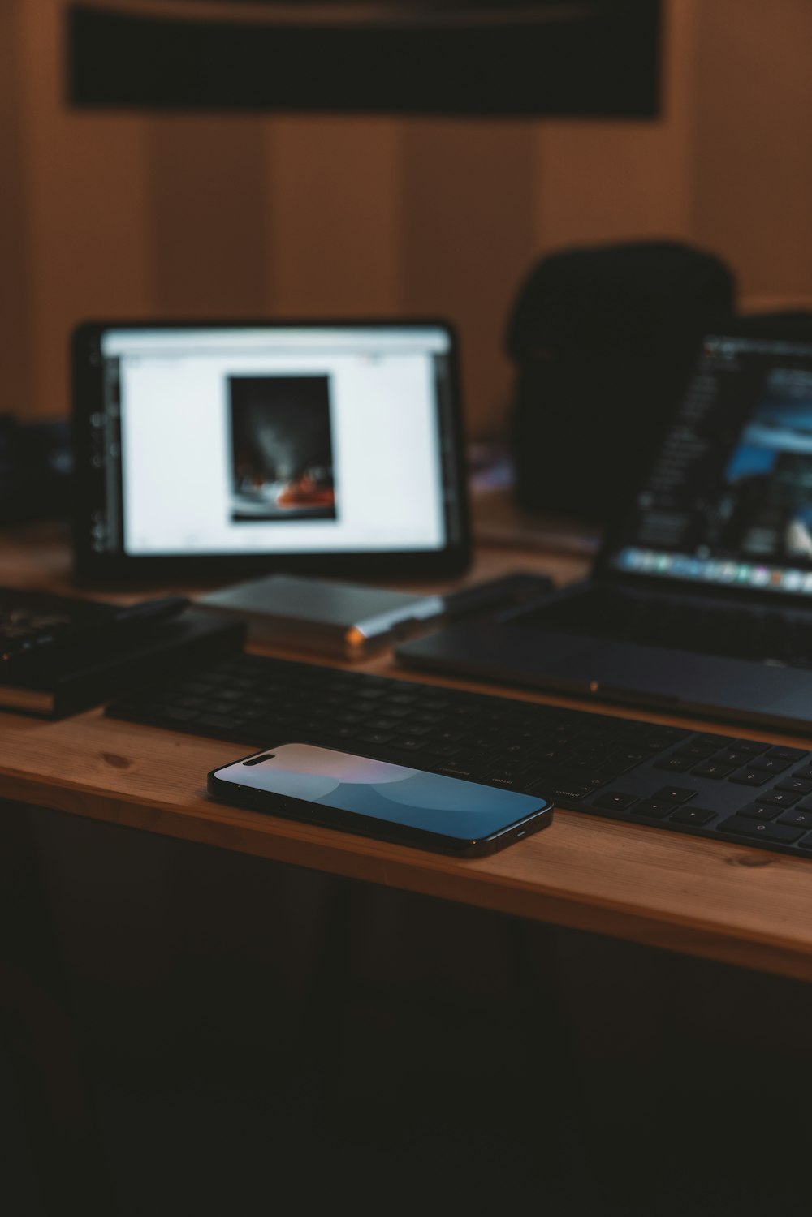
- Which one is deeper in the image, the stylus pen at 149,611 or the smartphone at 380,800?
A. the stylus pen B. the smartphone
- A. the stylus pen
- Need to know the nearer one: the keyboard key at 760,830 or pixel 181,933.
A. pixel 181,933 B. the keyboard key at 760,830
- B. the keyboard key at 760,830
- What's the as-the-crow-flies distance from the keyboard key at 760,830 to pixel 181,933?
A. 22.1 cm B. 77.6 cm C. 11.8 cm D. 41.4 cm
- B. 77.6 cm
